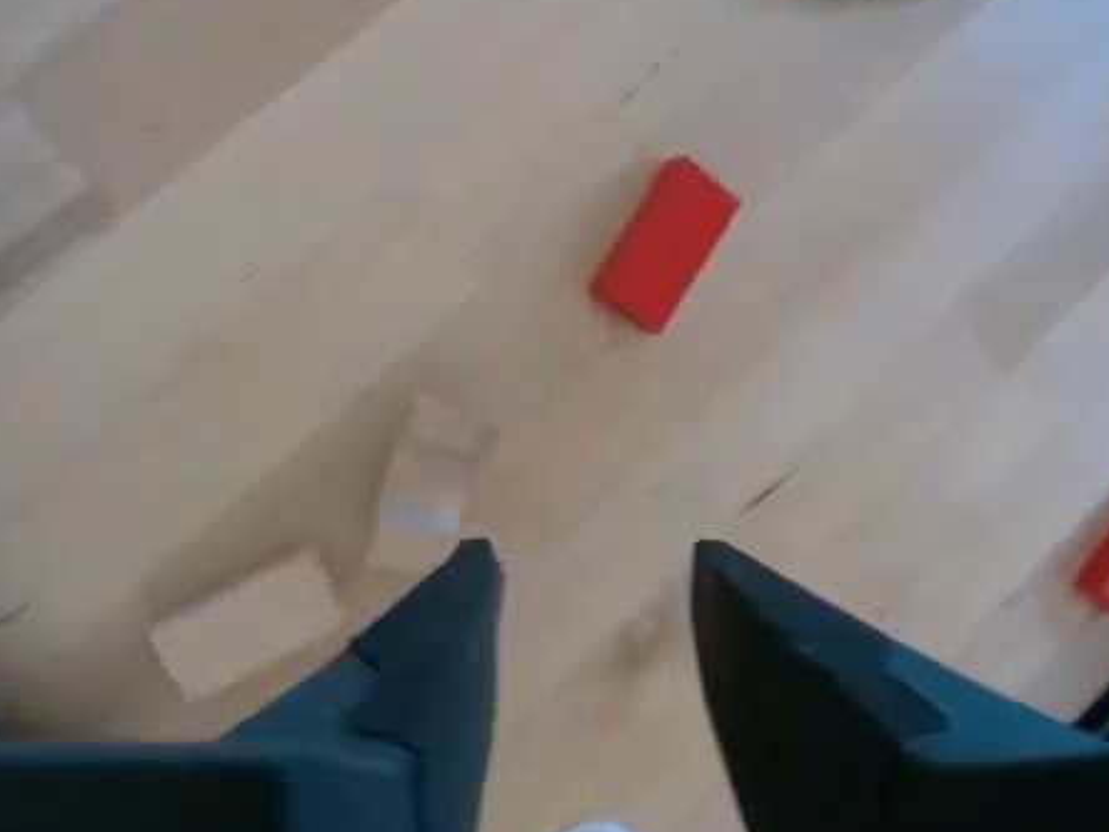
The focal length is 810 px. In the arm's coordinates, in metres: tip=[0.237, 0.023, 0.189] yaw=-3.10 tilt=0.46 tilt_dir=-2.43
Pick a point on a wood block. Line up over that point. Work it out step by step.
Wood block: at (268, 615)
Where the gripper would land: (341, 457)
Error right in the picture: about -0.026 m
Error up in the picture: about -0.056 m
Picture right, in the arm's axes = (cos(yaw), sin(yaw)) = (cos(-3.10), sin(-3.10)) = (-0.999, -0.042)
Picture up, in the arm's axes = (-sin(yaw), cos(yaw)) = (0.042, -0.999)
Move = error right * picture right + error up * picture up = -0.026 * (-0.999, -0.042) + (-0.056) * (0.042, -0.999) = (0.024, 0.057) m
Target = tip + move = (0.237, 0.023) + (0.024, 0.057) = (0.261, 0.080) m
Length of the move = sqrt(0.024^2 + 0.057^2) = 0.062 m
Lined up before the move (within 0.02 m)? 0.062 >= 0.02, so no
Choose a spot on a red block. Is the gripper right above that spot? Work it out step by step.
Red block: at (675, 231)
Where the gripper would land: (341, 457)
Error right in the picture: about 0.125 m
Error up in the picture: about 0.085 m
Picture right, in the arm's axes = (cos(yaw), sin(yaw)) = (cos(-3.10), sin(-3.10)) = (-0.999, -0.042)
Picture up, in the arm's axes = (-sin(yaw), cos(yaw)) = (0.042, -0.999)
Move = error right * picture right + error up * picture up = 0.125 * (-0.999, -0.042) + 0.085 * (0.042, -0.999) = (-0.121, -0.090) m
Target = tip + move = (0.237, 0.023) + (-0.121, -0.090) = (0.116, -0.067) m
Length of the move = sqrt((-0.121)^2 + (-0.090)^2) = 0.151 m
Lined up (within 0.02 m)? 0.151 >= 0.02, so no
